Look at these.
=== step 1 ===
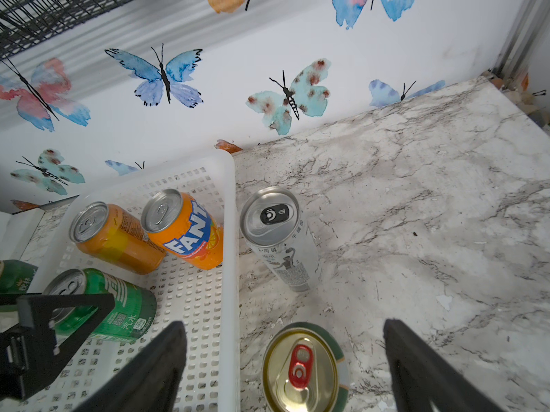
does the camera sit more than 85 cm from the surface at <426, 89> No
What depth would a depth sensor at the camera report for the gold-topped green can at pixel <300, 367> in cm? 16 cm
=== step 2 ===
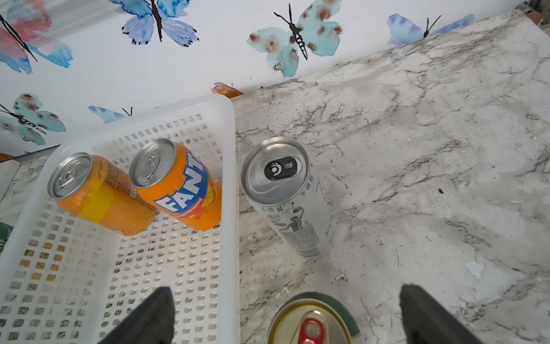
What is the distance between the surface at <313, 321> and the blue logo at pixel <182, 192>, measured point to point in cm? 17 cm
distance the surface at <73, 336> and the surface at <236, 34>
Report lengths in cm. 42 cm
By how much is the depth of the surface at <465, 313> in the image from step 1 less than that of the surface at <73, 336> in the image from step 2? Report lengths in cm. 8 cm
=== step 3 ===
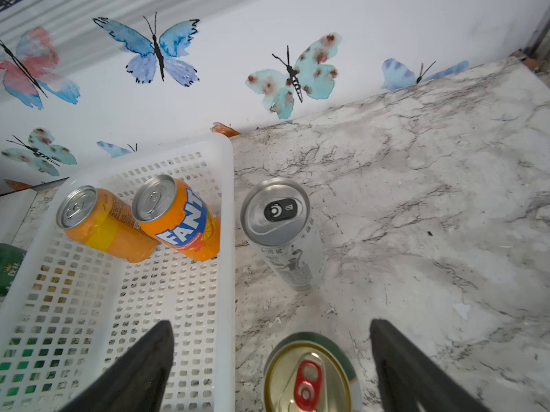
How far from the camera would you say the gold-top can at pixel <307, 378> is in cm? 14 cm
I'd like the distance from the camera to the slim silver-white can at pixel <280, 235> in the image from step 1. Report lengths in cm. 18 cm
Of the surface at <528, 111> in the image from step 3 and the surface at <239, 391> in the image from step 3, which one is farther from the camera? The surface at <528, 111> in the image from step 3
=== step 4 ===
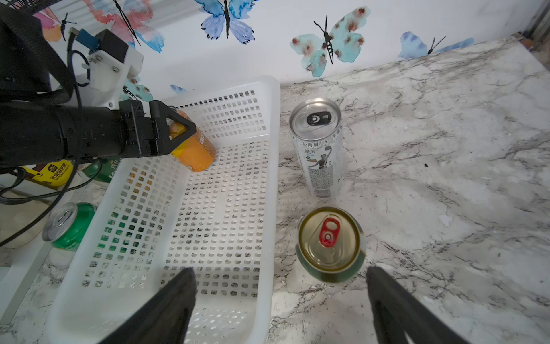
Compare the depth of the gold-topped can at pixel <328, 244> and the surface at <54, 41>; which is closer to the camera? The gold-topped can at pixel <328, 244>
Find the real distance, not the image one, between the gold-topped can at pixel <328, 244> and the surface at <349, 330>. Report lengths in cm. 13 cm
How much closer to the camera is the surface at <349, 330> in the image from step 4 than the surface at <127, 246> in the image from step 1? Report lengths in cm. 8 cm
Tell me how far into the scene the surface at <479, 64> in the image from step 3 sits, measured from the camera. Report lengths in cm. 38 cm
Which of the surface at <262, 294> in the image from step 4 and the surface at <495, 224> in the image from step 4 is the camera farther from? The surface at <495, 224> in the image from step 4
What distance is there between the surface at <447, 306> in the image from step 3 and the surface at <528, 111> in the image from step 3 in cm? 28 cm
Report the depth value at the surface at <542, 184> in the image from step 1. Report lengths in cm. 28 cm
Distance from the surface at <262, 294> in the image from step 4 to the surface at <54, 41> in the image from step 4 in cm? 68 cm
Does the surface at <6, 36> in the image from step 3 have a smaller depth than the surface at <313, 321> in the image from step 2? No
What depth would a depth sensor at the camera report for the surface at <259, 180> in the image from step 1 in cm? 41 cm
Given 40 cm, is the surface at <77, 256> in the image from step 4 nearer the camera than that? Yes
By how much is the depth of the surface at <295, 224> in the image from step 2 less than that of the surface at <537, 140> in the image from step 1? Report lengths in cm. 10 cm
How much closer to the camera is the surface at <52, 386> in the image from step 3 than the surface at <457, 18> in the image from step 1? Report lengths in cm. 9 cm
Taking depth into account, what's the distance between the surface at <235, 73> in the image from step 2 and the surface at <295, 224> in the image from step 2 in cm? 32 cm
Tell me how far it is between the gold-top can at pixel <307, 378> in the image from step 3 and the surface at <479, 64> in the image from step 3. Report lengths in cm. 50 cm
